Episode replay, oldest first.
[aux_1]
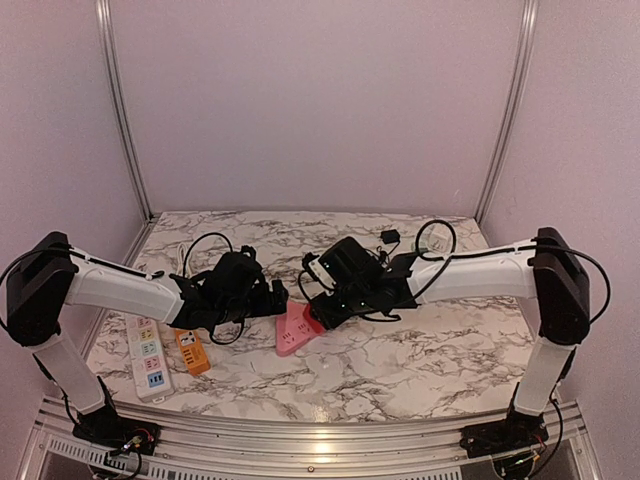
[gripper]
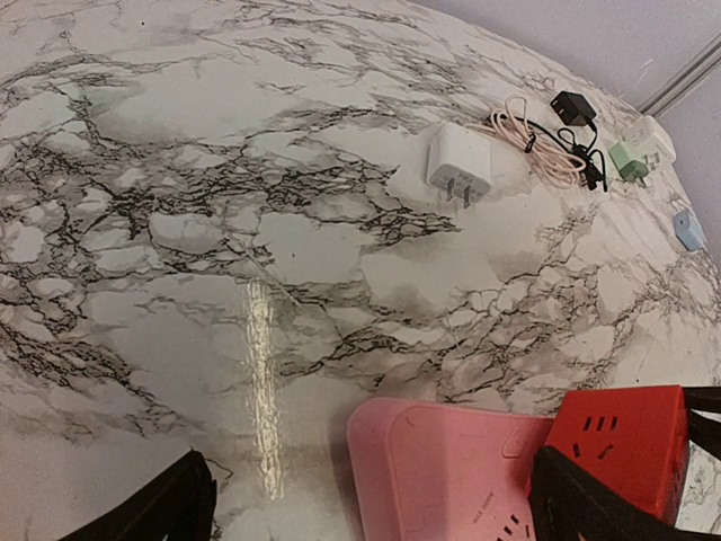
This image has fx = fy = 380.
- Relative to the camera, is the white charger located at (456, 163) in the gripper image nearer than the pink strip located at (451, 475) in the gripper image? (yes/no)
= no
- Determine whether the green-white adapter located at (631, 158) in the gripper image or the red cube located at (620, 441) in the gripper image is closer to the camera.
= red cube
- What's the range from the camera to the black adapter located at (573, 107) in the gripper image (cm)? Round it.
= 36
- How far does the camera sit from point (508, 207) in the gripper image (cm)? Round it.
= 27
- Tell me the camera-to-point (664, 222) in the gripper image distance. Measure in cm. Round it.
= 39
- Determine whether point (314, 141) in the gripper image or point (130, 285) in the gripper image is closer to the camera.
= point (130, 285) in the gripper image
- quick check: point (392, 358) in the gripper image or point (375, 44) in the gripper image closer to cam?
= point (392, 358) in the gripper image
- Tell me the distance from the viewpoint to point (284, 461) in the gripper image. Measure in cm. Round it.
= 15
